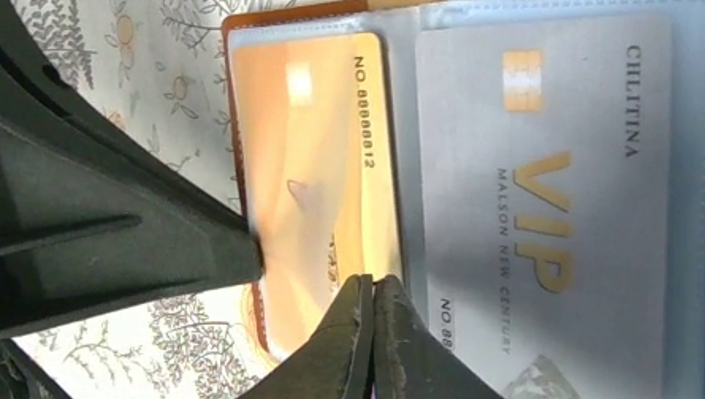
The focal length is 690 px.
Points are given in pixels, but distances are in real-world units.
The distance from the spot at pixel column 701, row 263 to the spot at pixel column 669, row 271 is 0.005 meters.
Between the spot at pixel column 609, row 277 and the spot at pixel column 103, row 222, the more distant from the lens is the spot at pixel column 103, row 222.
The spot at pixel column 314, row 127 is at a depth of 0.166 meters.
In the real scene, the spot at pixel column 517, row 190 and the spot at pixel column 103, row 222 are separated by 0.113 meters, point to point.
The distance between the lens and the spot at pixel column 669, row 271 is 0.113 meters.
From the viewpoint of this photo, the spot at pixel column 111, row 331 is 0.319 meters away.
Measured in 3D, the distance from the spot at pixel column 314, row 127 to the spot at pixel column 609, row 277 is 0.078 meters.
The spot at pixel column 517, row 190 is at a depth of 0.130 meters.
